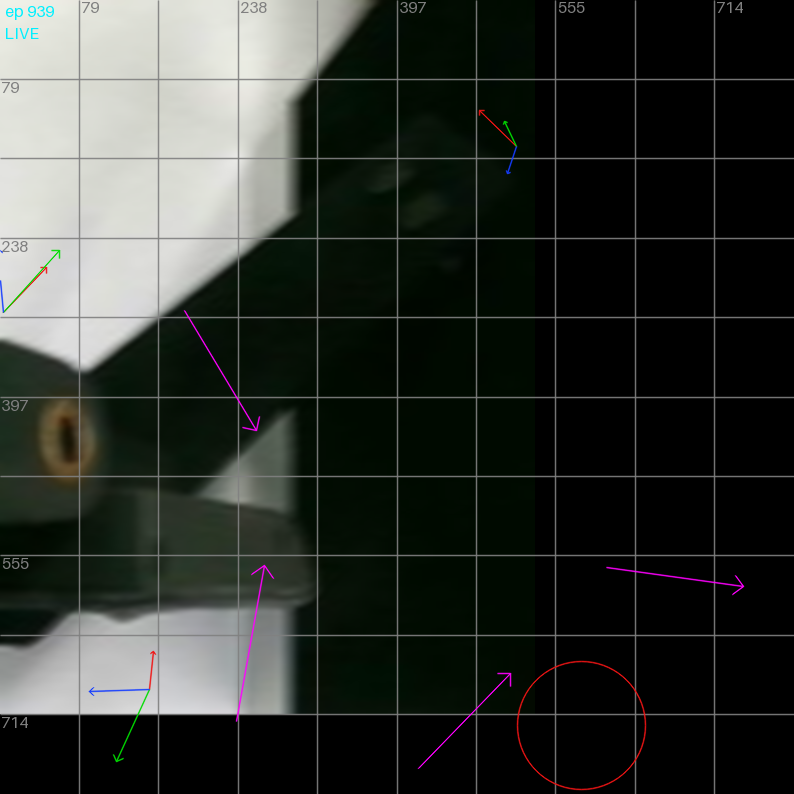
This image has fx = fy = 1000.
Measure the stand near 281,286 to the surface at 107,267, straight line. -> 0.081m
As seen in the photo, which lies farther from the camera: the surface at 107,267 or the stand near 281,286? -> the surface at 107,267
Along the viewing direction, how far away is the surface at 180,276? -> 0.269m
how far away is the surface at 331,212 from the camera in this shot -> 0.193m
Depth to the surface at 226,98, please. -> 0.292m
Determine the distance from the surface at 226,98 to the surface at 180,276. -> 0.055m
